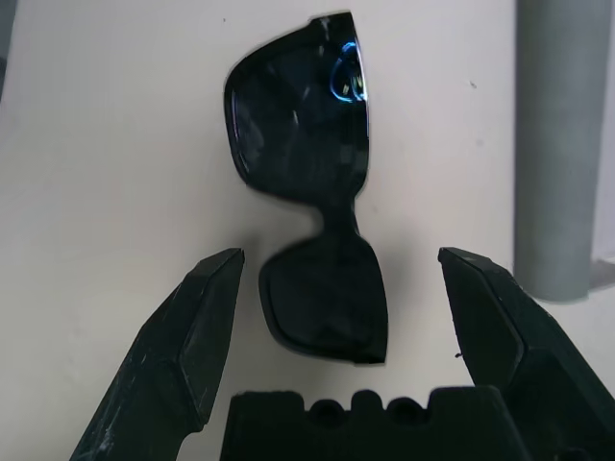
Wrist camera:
Query: Need the farther of the surface at (383, 157) and the surface at (320, 159) from the camera.
Result: the surface at (383, 157)
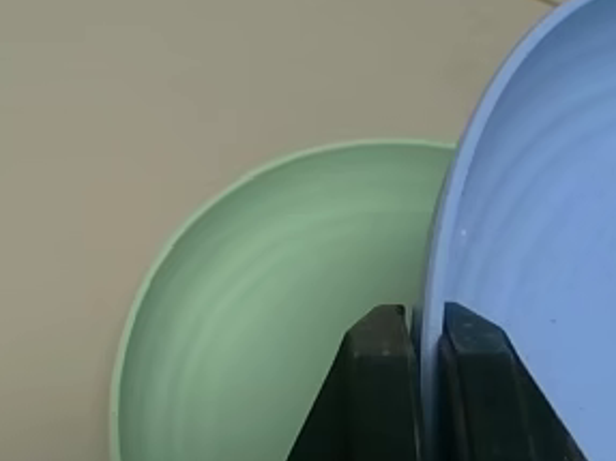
Query: Need the farther of the pale green plate at (247, 378) and the surface at (593, 324) from the camera.
Result: the pale green plate at (247, 378)
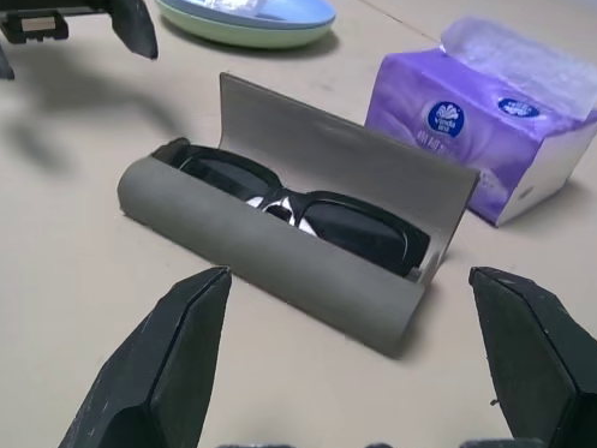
Query: Need the farther of the black sunglasses at (299, 205) and the surface at (524, 39) from the camera.
Result: the surface at (524, 39)
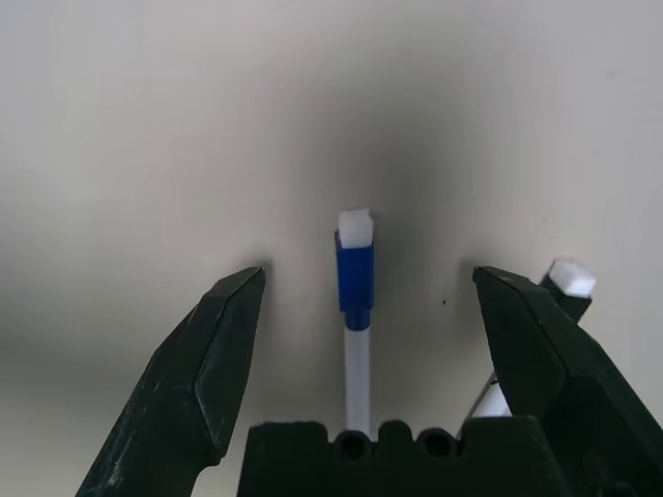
Query: Need the farther of the blue-capped pen at (356, 358) and the surface at (509, 330) from the camera.
Result: the blue-capped pen at (356, 358)
